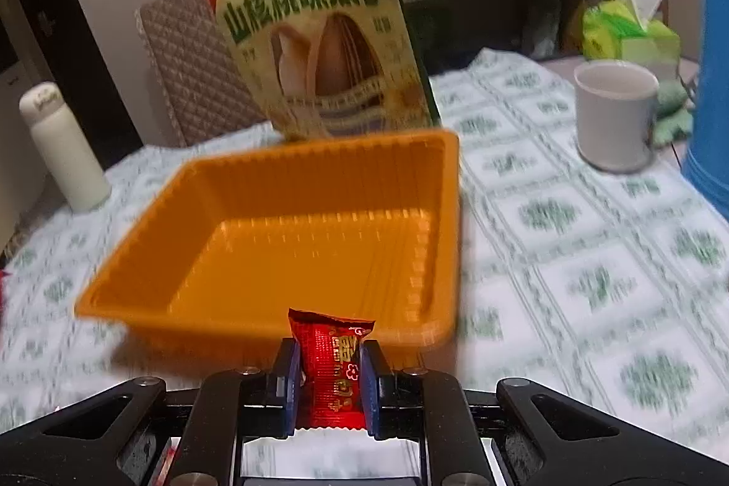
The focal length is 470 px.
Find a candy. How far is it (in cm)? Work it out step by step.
Pixel: (328, 341)
Opposite edges: (322, 426), (331, 316)
Apparent span = √((331 - 322)² + (426 - 316)²) = 110 px
True span ≈ 3.4 cm
Distance from the camera = focal length · true span / apparent span = 470 · 3.4 / 110 = 14.5 cm
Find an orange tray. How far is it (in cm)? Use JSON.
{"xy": [335, 226], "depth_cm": 42.2}
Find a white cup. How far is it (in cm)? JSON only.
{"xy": [620, 145], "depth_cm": 35.4}
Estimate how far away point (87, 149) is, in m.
0.577
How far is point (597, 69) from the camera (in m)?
0.375
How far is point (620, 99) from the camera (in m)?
0.324
